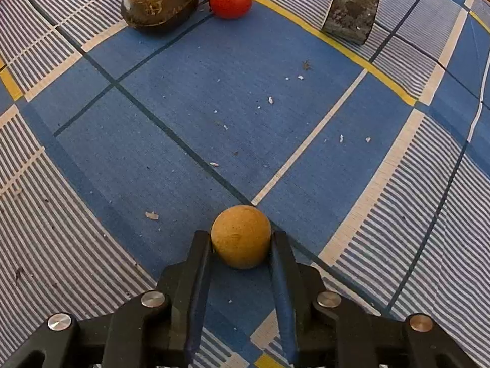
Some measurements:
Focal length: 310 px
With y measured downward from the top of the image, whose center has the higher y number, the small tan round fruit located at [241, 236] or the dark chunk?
the small tan round fruit
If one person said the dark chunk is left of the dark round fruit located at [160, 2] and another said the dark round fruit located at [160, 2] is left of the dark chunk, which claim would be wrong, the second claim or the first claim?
the first claim
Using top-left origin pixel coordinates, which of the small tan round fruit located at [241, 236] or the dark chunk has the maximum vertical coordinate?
the small tan round fruit
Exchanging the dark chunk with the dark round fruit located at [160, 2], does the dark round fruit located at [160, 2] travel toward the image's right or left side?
right
